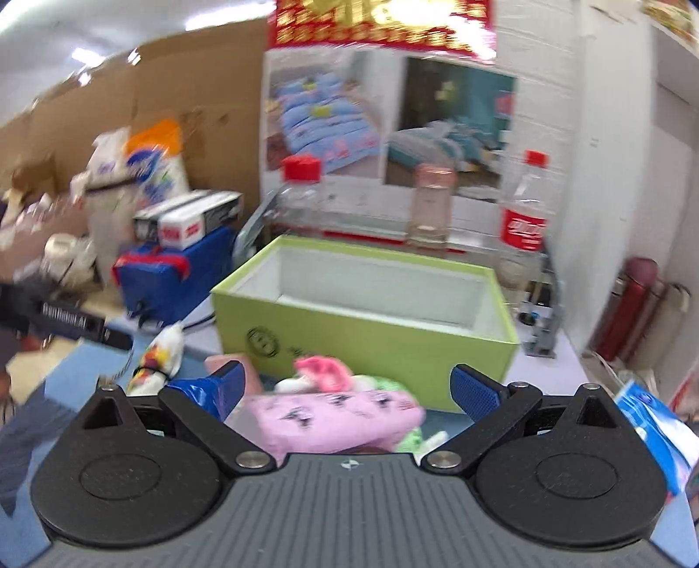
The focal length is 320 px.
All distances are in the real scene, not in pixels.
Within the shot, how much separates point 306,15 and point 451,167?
0.359 meters

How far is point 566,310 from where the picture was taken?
43.5 cm

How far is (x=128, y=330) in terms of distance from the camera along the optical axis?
0.371 meters

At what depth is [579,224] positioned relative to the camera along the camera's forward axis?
1.350 feet

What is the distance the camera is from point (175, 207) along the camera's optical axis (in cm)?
42.0

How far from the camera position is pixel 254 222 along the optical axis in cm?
41.8

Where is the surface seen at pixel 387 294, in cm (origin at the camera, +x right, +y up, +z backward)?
(4.9, -1.2, -42.6)

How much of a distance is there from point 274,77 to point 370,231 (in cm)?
31.0

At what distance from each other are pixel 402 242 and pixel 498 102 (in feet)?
0.930

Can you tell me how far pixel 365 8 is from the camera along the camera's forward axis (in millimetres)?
383

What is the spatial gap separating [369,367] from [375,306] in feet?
0.502

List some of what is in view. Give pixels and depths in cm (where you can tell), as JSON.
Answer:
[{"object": "pink tissue pack", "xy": [331, 419], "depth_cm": 15.5}, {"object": "green box", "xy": [362, 332], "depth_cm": 27.5}, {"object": "plush toy", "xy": [323, 371], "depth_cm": 23.7}, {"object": "blue tissue pack", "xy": [660, 432]}]

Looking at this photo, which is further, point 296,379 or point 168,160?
point 168,160

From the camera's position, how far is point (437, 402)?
0.292 m

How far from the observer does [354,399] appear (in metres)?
0.174

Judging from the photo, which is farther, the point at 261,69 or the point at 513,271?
the point at 261,69

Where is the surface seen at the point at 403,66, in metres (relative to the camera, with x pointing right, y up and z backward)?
(0.084, 0.341, -0.420)

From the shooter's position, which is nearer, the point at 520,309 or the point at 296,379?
the point at 296,379
